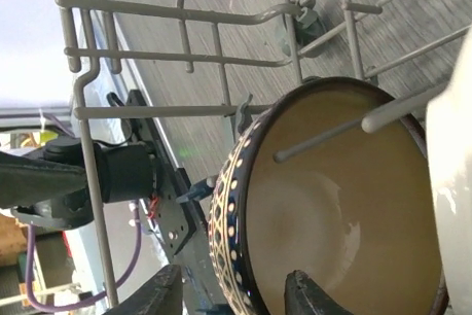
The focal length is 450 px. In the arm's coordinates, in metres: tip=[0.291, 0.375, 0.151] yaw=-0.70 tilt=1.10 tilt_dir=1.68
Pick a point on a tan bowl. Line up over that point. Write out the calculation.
Tan bowl: pixel (327, 215)
Where the gripper would land: (346, 250)
Error right in the picture ≈ -0.007 m
Error up in the picture ≈ 0.014 m
Picture right, in the arm's axes = (cos(yaw), sin(yaw)) = (cos(-0.70), sin(-0.70)) = (0.765, -0.644)
Picture up, in the arm's axes = (-sin(yaw), cos(yaw)) = (0.644, 0.765)
Move = error right × picture right + error up × picture up = -0.007 × (0.765, -0.644) + 0.014 × (0.644, 0.765) = (0.004, 0.015) m
Goal = tip + move = (0.291, 0.375) + (0.004, 0.015) = (0.295, 0.390) m
Length of the move = √(0.004² + 0.015²) = 0.016 m
Lined up before moving (within 0.02 m)? 0.016 < 0.02, so yes
